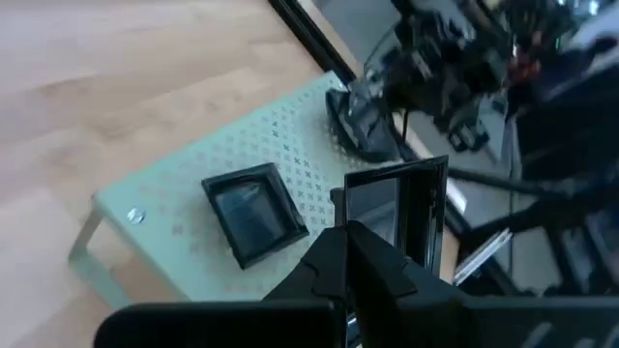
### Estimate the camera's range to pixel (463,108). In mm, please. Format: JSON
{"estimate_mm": 464}

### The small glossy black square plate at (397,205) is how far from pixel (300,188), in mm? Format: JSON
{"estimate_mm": 167}

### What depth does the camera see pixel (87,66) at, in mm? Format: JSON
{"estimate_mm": 352}

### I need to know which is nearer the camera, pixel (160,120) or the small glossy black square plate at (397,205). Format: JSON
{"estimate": "small glossy black square plate at (397,205)"}

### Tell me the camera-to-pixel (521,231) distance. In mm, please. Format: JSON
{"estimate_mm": 669}

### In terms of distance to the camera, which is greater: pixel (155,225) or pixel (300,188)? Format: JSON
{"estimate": "pixel (300,188)"}

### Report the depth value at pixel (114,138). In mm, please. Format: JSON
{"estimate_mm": 335}

